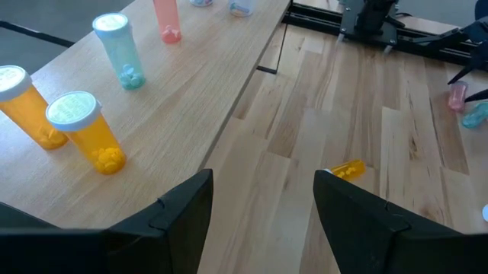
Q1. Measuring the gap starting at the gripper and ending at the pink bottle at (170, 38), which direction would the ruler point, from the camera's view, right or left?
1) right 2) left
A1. 2

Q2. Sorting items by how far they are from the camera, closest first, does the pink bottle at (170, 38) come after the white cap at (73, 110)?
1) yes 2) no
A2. 1

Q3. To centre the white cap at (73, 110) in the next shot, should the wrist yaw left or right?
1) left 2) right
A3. 1

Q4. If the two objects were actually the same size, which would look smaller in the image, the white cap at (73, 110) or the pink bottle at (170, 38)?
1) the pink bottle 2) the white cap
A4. 1

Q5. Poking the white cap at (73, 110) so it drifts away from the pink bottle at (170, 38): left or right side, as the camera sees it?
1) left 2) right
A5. 2

